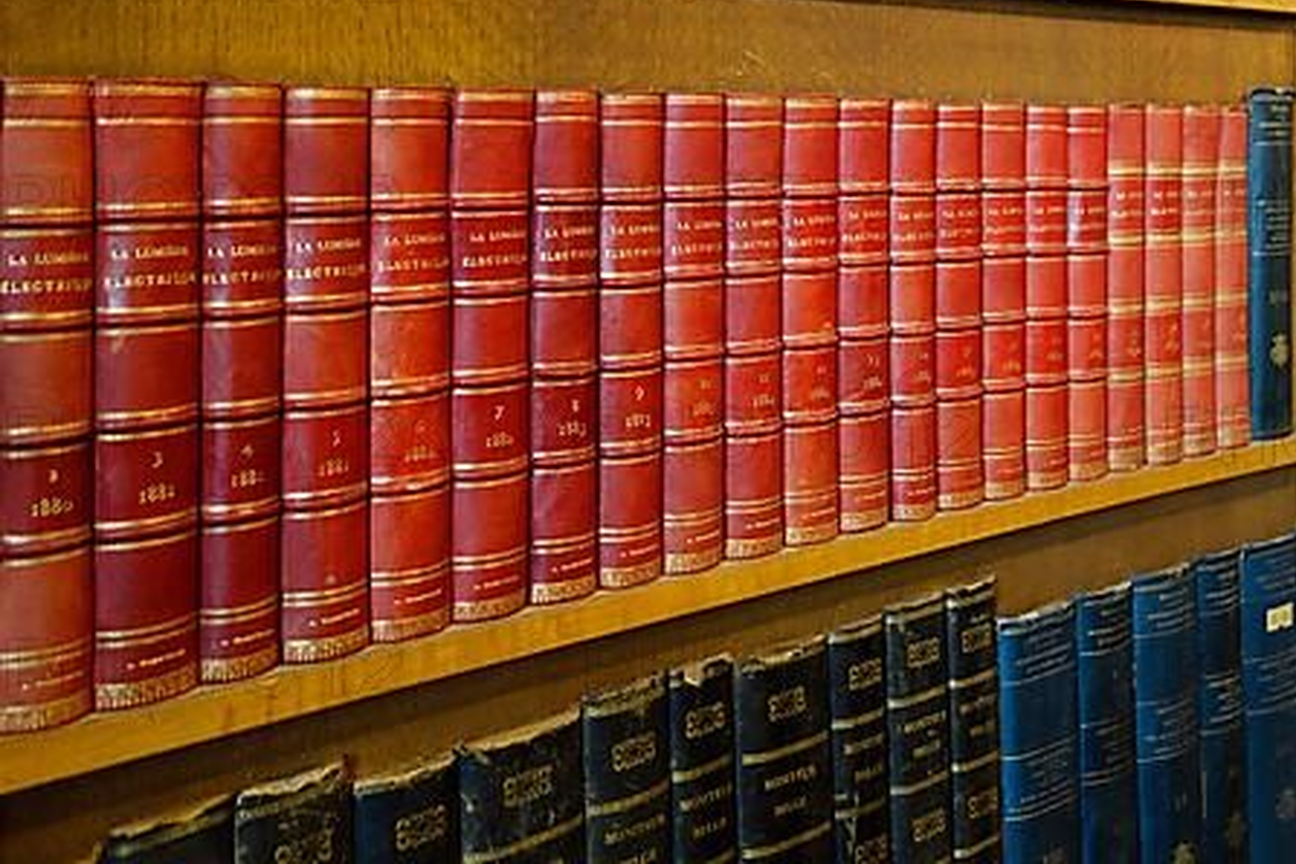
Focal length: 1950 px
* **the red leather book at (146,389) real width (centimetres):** 5.0
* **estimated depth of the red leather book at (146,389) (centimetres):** 98.9
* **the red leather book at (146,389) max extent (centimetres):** 31.5
